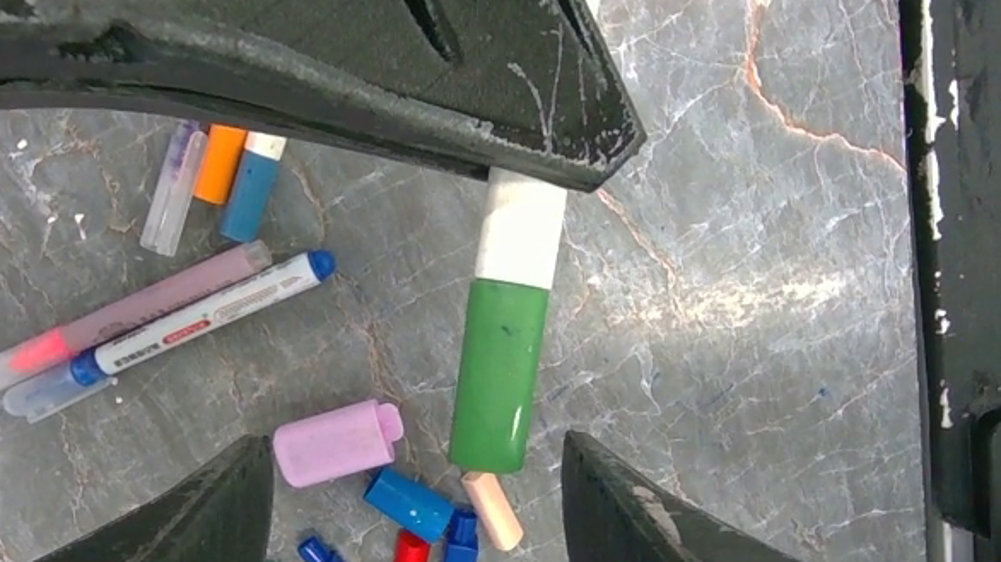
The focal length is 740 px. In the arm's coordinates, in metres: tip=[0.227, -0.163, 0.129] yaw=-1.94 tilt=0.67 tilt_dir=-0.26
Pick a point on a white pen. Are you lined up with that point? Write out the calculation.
White pen: at (64, 385)
Where the gripper would land if it went straight down: (447, 337)
Error right in the picture ≈ -0.140 m
Error up in the picture ≈ -0.017 m
Picture right, in the arm's axes = (cos(yaw), sin(yaw)) = (cos(-1.94), sin(-1.94)) = (-0.361, -0.933)
Picture up, in the arm's axes = (-sin(yaw), cos(yaw)) = (0.933, -0.361)
Move = error right × picture right + error up × picture up = -0.140 × (-0.361, -0.933) + (-0.017) × (0.933, -0.361) = (0.035, 0.137) m
New position = tip + move = (0.227, -0.163) + (0.035, 0.137) = (0.262, -0.026) m
Length of the move = √(0.035² + 0.137²) = 0.141 m
Lined up (within 0.02 m)? 0.141 ≥ 0.02, so no
